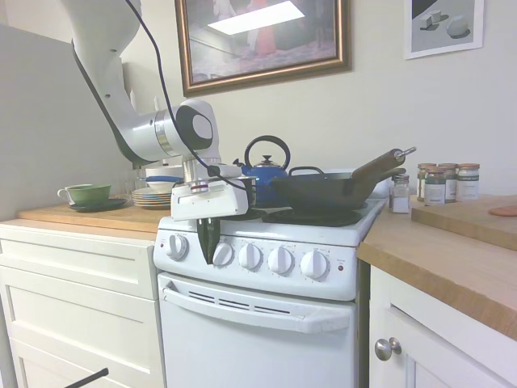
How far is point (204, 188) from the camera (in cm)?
67.2
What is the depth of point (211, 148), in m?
0.675
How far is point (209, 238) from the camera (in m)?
0.683
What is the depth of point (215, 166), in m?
0.646
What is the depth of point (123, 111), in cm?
60.1
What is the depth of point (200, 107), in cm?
66.6
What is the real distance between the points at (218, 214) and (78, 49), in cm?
37.1
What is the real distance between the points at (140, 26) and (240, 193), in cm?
33.4
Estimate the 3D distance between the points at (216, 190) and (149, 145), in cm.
15.9
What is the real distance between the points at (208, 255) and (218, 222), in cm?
7.2
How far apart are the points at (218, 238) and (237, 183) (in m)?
0.133
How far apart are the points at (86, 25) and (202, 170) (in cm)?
30.7
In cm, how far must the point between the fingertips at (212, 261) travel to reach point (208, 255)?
1.9
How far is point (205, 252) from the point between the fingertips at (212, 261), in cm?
2.4
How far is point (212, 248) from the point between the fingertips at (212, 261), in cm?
3.3
